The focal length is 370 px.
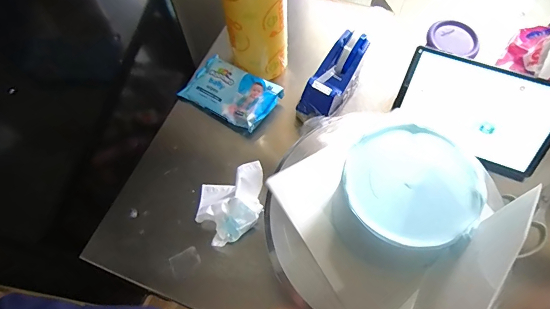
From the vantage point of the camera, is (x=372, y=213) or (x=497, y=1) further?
(x=497, y=1)

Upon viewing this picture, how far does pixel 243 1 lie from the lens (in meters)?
0.56

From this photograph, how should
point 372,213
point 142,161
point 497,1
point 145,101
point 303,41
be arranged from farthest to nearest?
point 497,1, point 145,101, point 303,41, point 142,161, point 372,213

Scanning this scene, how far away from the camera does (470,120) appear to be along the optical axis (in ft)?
1.97

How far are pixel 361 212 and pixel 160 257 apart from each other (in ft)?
1.18

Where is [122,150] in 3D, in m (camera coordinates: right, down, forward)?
(-0.457, -0.011, 1.106)

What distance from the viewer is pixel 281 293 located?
1.750ft

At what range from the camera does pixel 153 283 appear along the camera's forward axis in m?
0.56

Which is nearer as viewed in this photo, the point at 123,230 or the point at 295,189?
the point at 295,189

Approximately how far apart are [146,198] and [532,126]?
24.59 inches

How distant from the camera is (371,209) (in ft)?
1.13

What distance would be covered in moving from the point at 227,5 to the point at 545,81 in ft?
1.61

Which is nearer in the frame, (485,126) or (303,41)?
(485,126)

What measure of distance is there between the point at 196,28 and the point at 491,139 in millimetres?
864

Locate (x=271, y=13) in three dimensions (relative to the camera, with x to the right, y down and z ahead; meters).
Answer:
(-0.005, -0.223, 0.580)

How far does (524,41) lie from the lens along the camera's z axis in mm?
666

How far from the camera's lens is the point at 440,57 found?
0.57m

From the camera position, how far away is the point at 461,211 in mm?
344

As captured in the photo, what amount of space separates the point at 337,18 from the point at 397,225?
716mm

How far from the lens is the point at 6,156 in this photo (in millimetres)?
664

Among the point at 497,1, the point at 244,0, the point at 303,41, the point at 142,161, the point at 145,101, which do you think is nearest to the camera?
the point at 244,0

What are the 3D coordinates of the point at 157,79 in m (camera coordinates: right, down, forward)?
(-0.384, -0.245, 1.206)

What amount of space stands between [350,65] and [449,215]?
1.177 feet
